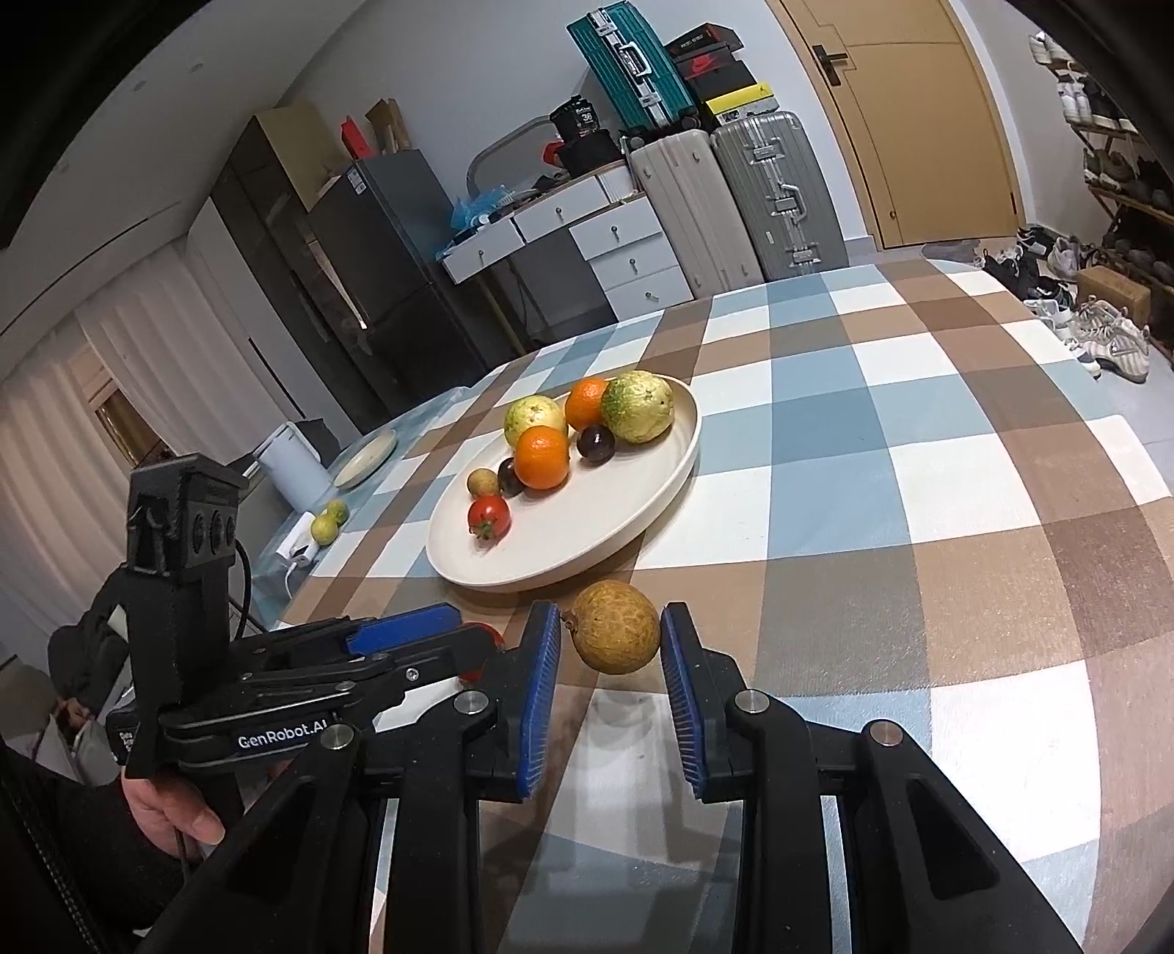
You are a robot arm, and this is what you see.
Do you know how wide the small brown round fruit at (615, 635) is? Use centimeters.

About 2.5 cm.

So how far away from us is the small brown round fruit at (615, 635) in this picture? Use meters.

About 0.117 m.

